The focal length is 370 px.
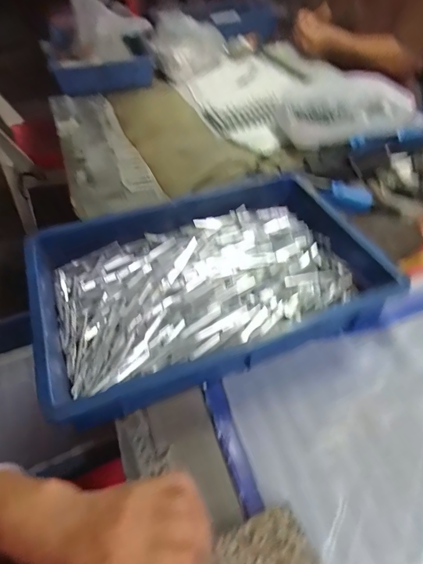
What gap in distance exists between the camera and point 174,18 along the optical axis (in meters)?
1.207

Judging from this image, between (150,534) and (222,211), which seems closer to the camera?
(150,534)

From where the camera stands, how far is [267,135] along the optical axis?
0.922 metres

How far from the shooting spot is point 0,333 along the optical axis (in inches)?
25.70

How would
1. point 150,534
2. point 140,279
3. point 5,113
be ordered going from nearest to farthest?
1. point 150,534
2. point 140,279
3. point 5,113

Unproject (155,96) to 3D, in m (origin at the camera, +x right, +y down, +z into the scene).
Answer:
(-0.157, -0.517, 1.022)

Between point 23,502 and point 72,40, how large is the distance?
1526 millimetres

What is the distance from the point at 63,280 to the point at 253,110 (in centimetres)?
68.4

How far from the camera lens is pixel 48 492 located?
0.947ft

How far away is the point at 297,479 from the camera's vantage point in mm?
376

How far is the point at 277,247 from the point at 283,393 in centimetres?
21.9

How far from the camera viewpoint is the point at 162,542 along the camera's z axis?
23.1 centimetres

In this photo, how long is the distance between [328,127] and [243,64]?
57.3 centimetres

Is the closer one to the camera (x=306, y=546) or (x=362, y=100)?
(x=306, y=546)

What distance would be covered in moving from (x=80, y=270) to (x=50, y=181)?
2.989ft

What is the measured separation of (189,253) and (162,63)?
924 mm

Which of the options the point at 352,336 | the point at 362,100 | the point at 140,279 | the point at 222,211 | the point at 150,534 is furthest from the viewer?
the point at 362,100

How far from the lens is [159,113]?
98.2 centimetres

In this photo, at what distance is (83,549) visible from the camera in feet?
0.772

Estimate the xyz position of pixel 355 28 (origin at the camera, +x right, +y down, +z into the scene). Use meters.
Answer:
(0.441, -0.780, 1.125)

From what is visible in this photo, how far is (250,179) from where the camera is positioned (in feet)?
1.956

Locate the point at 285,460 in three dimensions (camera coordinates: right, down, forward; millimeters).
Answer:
(77, 186, 388)

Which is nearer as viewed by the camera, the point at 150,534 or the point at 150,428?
the point at 150,534
